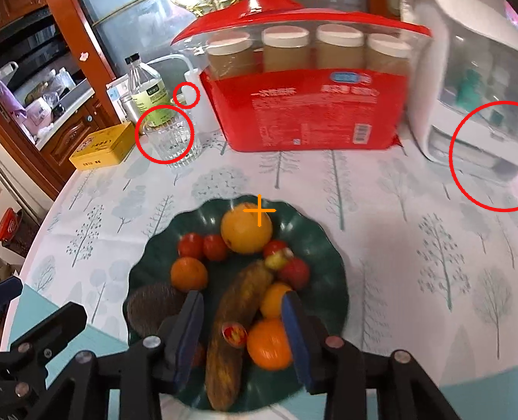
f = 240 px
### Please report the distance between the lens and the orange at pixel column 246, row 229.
About 23.2cm.

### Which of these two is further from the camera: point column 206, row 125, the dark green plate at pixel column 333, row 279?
Point column 206, row 125.

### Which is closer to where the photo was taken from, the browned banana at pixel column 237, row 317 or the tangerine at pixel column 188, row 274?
The browned banana.

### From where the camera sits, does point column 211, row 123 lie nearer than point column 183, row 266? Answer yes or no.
No.

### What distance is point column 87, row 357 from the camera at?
About 5.3cm.

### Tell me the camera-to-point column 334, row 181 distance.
About 31.7cm.

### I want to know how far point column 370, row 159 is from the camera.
About 33.4cm.

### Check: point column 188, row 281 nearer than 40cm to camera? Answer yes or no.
Yes.

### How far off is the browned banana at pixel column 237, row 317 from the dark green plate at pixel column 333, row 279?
About 9.9cm.

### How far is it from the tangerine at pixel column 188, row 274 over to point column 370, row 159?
About 30.6cm.

